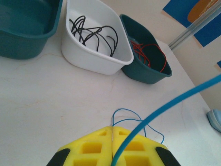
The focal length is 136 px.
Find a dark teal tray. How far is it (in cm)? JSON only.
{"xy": [138, 74], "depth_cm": 35.9}
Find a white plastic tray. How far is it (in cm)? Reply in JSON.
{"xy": [86, 58], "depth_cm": 26.2}
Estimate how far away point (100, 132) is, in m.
0.08
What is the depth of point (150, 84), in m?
0.43
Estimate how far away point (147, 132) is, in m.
0.30
